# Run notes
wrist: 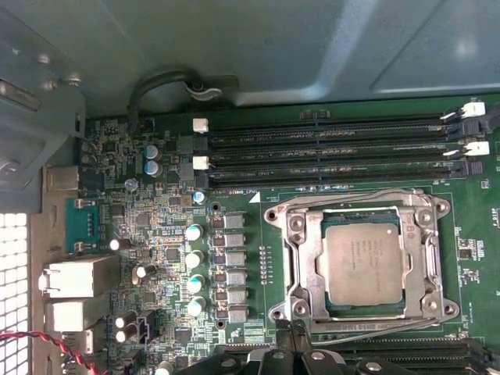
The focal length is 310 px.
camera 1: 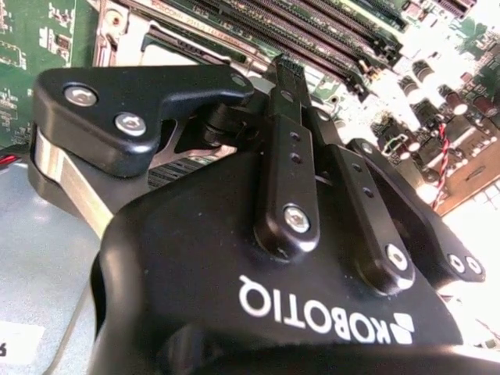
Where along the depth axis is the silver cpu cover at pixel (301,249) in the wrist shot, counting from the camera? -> around 16.8 cm
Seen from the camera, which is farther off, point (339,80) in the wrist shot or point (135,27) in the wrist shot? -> point (339,80) in the wrist shot
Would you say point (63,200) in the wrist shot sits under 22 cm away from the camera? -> yes
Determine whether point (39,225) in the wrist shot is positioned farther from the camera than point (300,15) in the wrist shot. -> yes
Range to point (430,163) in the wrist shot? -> around 17.1 cm
